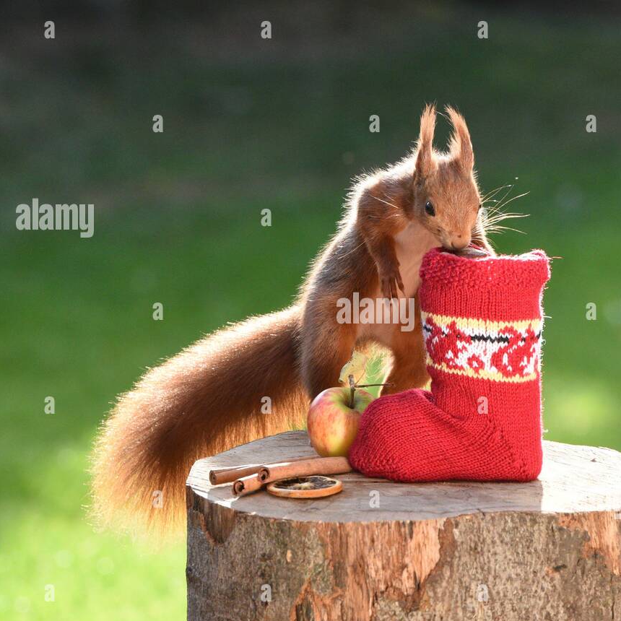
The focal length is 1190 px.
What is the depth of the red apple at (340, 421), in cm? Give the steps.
Edges: (340, 386), (340, 456)
Real span: about 14.4 cm
Span in pixels = 456 - 386 = 70 px
Distance from the camera = focal length * real span / span in pixels = 1190 * 14.4 / 70 = 244.8 cm
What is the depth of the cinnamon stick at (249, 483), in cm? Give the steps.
Edges: (232, 490), (261, 480)
Real span: about 5.8 cm
Span in pixels = sqrt((261 - 232)^2 + (490 - 480)^2) = 31 px
Distance from the camera = focal length * real span / span in pixels = 1190 * 5.8 / 31 = 222.6 cm
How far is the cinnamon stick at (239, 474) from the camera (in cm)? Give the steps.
Edges: (208, 475), (264, 465)
Real span: about 11.0 cm
Span in pixels = sqrt((264 - 208)^2 + (475 - 465)^2) = 57 px
Distance from the camera = focal length * real span / span in pixels = 1190 * 11.0 / 57 = 229.6 cm
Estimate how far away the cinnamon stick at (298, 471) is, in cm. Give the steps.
Edges: (257, 474), (349, 464)
Real span: about 18.1 cm
Span in pixels = sqrt((349 - 257)^2 + (474 - 464)^2) = 93 px
Distance from the camera = focal length * real span / span in pixels = 1190 * 18.1 / 93 = 231.6 cm
